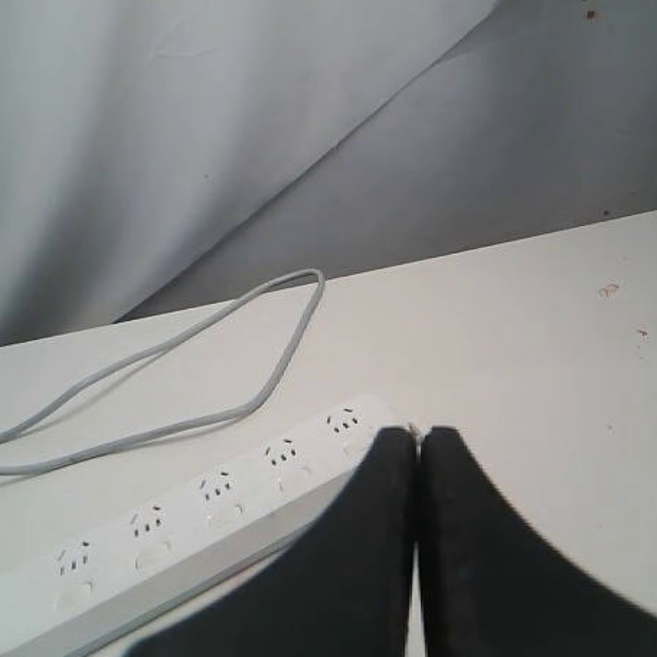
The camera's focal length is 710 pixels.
Question: Which direction, left or right, aligns the end effector with the power strip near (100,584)? Reply in plain English.
Answer: Measured against the claw, the power strip lies left.

Question: Along the approach vector, what's the offset from the TCP to the power strip? Reply in plain English.
Answer: The fingertips would draw level with the power strip after a forward move of 21 centimetres.

Question: What vertical offset, in the gripper frame, lies between the power strip and the gripper's approach axis? Reply in plain English.
Answer: The vertical component of the power strip's offset from the gripper axis, in the wrist image, is 19 centimetres down.

